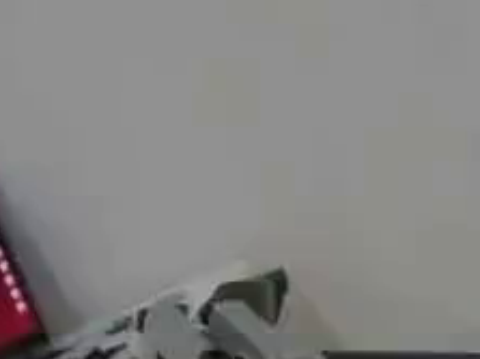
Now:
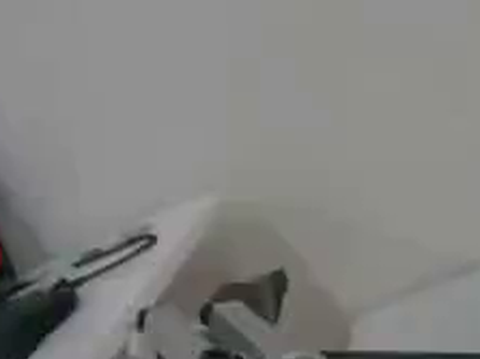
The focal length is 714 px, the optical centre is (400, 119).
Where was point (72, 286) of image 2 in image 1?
[105, 357]
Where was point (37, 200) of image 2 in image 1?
[71, 267]
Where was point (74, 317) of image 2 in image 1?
out of view
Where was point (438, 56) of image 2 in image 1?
[465, 130]
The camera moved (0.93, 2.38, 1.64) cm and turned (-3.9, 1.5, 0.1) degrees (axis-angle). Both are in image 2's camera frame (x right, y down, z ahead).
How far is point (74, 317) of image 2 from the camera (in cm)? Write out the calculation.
Same point in image 1: out of view, so can't triangulate
Depth ≈ 58.6 cm
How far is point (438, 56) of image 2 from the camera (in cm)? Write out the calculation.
Same point in image 1: (465, 130)
Lens distortion: small
Corrected for the turn = (465, 130) rotated by (3.9, -1.5, -0.1) degrees = (446, 81)
Shift in y = 81 - 56 = 25 px
Pixels from centre = 81 - 119 = -38 px
Depth = (focal length * move down - pixels from centre * move ahead) / shift = (714 * 2.38 - (-38) * 1.64) / 25 = (1699.32 - (-62.32)) / 25 = 1761.64 / 25 = 70.5 cm
